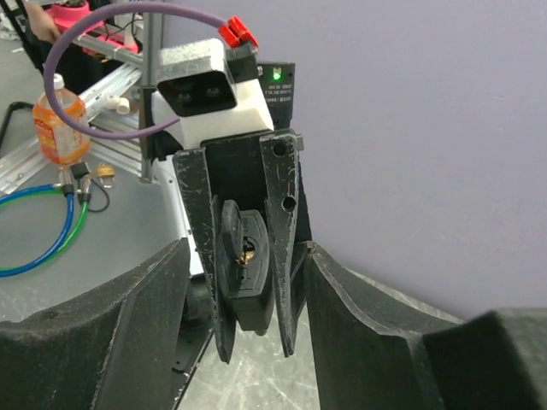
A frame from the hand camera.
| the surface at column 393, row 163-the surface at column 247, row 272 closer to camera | the surface at column 247, row 272 |
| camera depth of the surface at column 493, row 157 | 62.7 cm |
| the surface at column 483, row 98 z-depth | 57.5 cm |
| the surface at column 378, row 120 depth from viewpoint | 64.9 cm |
